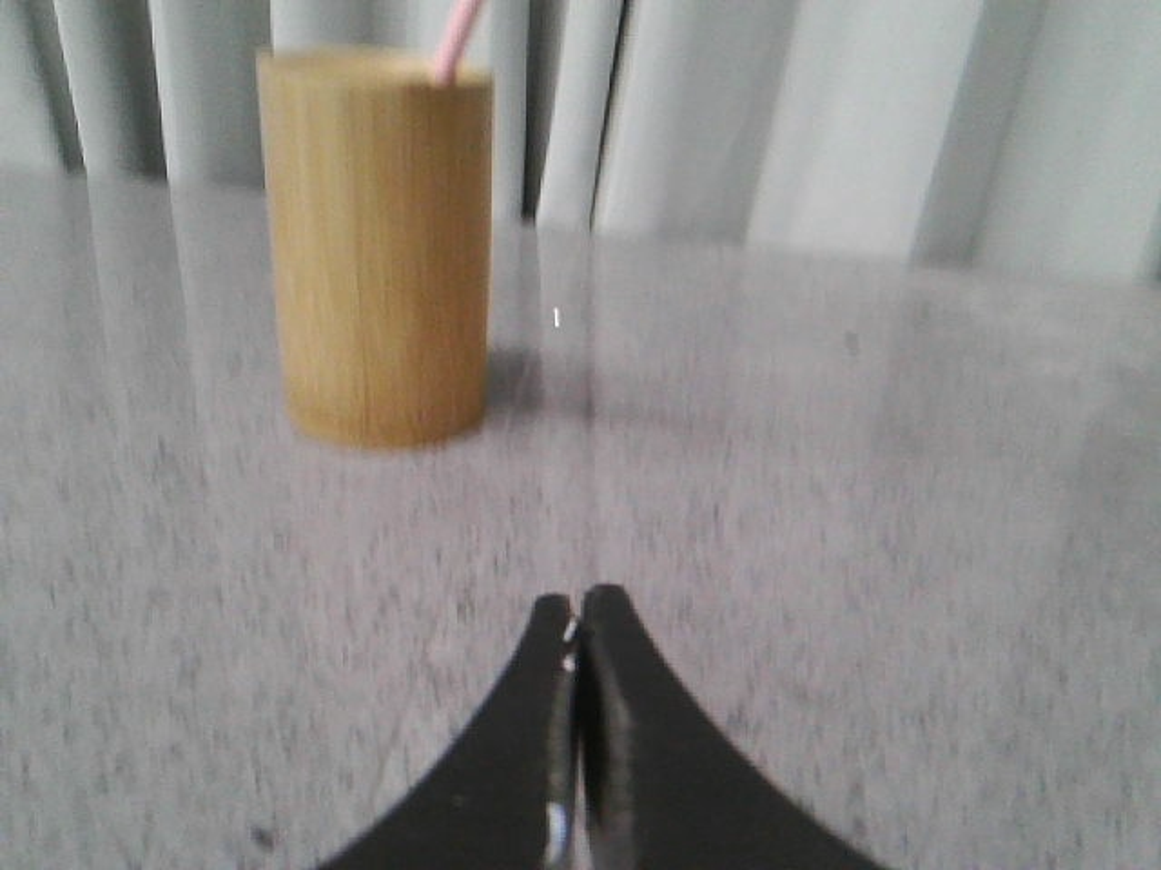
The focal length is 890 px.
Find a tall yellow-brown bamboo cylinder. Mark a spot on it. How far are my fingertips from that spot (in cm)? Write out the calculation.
Where the fingertips would meet: pixel (597, 658), depth ≈ 11.7 cm
Tall yellow-brown bamboo cylinder: pixel (376, 153), depth ≈ 28.4 cm
Forward = object depth - fingertip depth = 28.4 - 11.7 = 16.7 cm
Right of the fingertips ≈ -6.6 cm
Down from the fingertips ≈ -11.5 cm
Distance = sqrt(forward^2 + right^2 + down^2) = sqrt(16.7^2 + (-6.6)^2 + (-11.5)^2) = 21.3 cm
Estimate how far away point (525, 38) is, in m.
0.622
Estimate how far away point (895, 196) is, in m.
0.644
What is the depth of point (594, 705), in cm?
8.7
